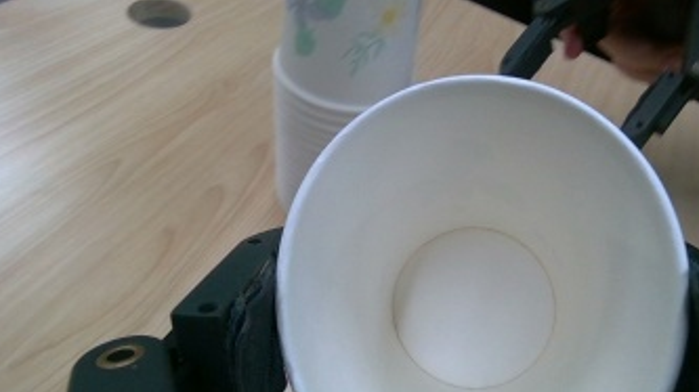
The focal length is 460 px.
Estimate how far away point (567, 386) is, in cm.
9.5
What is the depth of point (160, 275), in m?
0.249
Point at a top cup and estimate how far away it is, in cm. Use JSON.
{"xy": [347, 34], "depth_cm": 19.0}
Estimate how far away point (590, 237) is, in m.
0.098
